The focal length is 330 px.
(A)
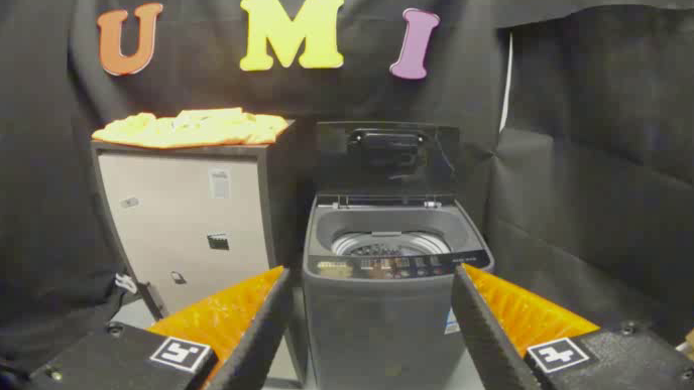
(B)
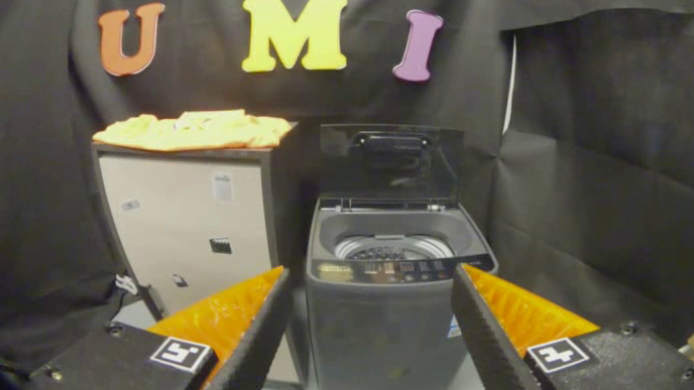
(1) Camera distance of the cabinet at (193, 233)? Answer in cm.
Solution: 56.1 cm.
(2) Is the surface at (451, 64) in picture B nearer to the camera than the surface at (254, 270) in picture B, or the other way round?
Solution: The surface at (254, 270) in picture B.
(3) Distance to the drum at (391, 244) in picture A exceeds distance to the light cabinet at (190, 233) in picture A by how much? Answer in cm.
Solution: 23.4 cm.
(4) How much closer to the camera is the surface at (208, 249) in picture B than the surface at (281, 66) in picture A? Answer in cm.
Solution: 41.7 cm.
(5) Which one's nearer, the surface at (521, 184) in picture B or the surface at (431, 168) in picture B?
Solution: The surface at (431, 168) in picture B.
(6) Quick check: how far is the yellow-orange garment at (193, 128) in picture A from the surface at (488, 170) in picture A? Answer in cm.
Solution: 101.3 cm.
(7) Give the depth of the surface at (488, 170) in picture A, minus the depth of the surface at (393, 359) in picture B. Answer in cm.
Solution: 47.0 cm.
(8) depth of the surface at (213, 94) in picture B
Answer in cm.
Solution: 100.4 cm.
